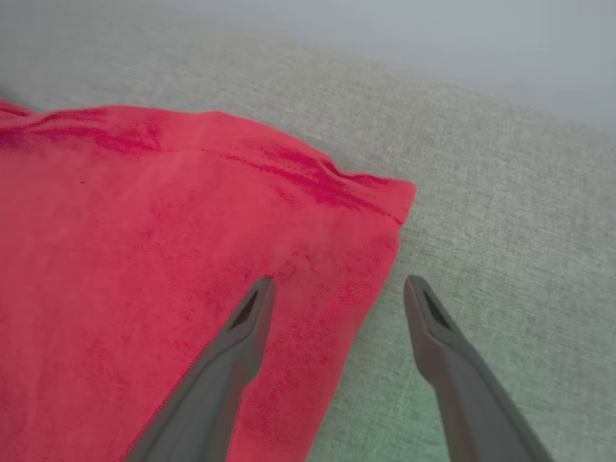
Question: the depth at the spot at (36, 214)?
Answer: 0.158 metres.

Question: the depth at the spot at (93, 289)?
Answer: 0.143 metres.

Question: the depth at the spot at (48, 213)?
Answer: 0.158 metres.

